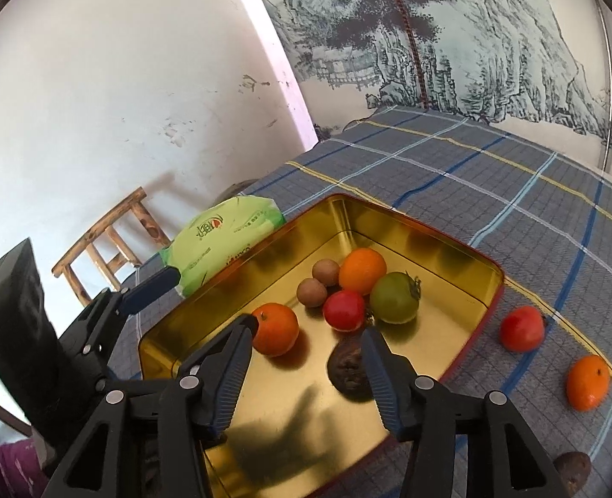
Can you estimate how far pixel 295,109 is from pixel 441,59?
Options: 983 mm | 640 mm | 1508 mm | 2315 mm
640 mm
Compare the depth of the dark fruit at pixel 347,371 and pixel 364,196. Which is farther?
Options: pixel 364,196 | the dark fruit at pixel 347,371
pixel 364,196
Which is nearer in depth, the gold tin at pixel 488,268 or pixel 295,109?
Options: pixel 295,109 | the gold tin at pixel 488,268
the gold tin at pixel 488,268
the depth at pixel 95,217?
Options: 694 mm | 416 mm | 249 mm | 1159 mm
694 mm
